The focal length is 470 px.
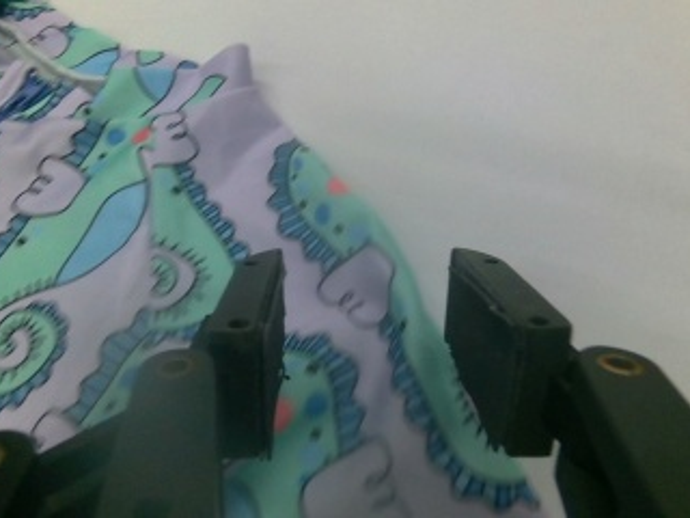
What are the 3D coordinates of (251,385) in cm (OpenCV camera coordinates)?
(-1.4, 1.9, 7.1)

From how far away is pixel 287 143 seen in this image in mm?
148

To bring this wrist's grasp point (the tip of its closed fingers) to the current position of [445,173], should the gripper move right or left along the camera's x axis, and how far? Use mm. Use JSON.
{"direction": "right", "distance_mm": 29}

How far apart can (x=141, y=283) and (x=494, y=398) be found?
8.9 centimetres

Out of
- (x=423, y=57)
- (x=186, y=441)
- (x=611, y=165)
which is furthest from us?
(x=423, y=57)

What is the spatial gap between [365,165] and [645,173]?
9.0cm

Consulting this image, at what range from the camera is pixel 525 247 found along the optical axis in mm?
142

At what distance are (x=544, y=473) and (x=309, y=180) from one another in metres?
0.09

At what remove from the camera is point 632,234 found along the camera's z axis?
14.4 centimetres

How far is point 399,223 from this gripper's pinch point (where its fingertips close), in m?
0.04

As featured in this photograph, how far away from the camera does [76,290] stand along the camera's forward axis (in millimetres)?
119

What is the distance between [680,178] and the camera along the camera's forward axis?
15.3cm

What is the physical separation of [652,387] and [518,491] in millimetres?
38

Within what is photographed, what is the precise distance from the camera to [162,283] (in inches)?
4.66

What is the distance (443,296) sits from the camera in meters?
0.14

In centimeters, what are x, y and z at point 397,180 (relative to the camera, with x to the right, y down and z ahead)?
(1.7, -2.6, 15.4)

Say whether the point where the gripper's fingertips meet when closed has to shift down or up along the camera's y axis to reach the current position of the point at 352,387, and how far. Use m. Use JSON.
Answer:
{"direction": "down", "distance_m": 0.020}

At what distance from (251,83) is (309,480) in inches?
5.50

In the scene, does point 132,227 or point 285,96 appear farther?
point 285,96

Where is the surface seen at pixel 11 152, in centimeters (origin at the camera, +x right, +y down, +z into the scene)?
(-11.9, -3.8, 16.1)

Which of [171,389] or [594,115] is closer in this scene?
[171,389]

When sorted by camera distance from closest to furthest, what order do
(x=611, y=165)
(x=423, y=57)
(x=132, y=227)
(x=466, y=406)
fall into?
1. (x=466, y=406)
2. (x=132, y=227)
3. (x=611, y=165)
4. (x=423, y=57)

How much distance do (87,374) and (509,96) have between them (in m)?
0.16

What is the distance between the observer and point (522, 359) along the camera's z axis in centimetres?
7.1

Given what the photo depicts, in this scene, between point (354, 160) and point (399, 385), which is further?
point (354, 160)

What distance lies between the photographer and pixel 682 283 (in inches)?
5.37

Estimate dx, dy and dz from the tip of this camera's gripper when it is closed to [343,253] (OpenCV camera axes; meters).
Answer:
(-0.004, -0.008, 0.001)
